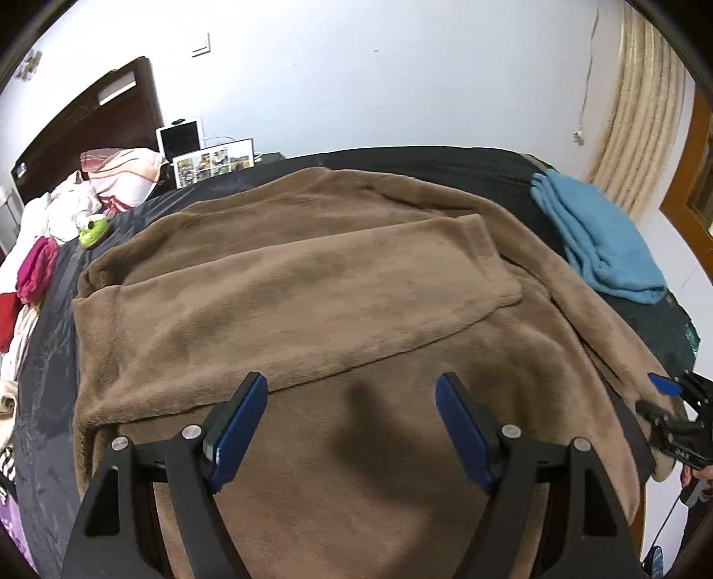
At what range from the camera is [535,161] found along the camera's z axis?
55.3cm

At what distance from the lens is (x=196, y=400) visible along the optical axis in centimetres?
16.8

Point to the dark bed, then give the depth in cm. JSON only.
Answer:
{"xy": [446, 161], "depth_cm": 47.1}

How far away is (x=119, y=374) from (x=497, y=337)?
32.4 cm

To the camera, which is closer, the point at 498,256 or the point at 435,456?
the point at 435,456

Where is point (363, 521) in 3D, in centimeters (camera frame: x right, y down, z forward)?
(0.8, 13.2, 12.7)

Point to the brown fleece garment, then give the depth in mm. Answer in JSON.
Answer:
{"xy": [312, 285], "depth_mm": 227}

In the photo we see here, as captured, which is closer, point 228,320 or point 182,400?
point 182,400

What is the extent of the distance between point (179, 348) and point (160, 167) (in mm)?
967

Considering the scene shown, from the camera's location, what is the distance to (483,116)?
0.802 metres

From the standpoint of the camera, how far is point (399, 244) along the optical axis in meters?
0.257

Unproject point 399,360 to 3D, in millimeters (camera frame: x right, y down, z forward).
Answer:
(36, 41, 197)

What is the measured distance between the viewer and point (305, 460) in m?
0.154

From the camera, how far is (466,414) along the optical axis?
0.261ft

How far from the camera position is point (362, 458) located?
0.154m

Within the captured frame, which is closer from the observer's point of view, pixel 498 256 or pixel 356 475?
pixel 356 475

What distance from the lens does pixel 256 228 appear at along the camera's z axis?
0.962 feet

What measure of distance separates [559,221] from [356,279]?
0.355 meters

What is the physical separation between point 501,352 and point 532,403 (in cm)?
5.1
